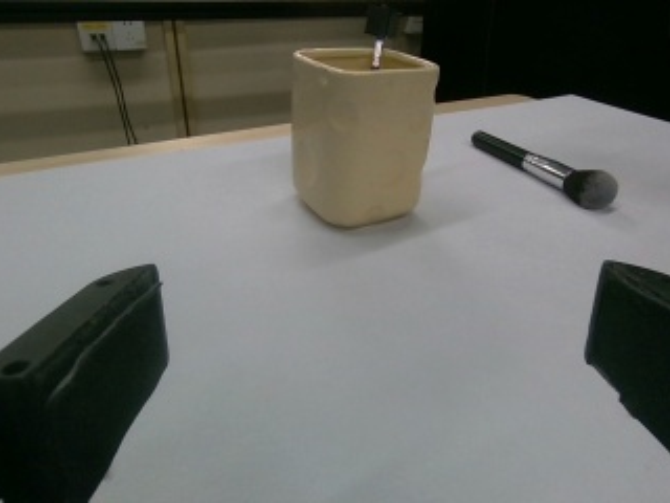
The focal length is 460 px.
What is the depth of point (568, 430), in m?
0.19
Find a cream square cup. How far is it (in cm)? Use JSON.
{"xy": [363, 137], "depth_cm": 28.6}
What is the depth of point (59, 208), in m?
0.34
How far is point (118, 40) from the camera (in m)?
1.26
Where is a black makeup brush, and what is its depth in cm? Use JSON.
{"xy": [541, 170], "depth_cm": 40.9}
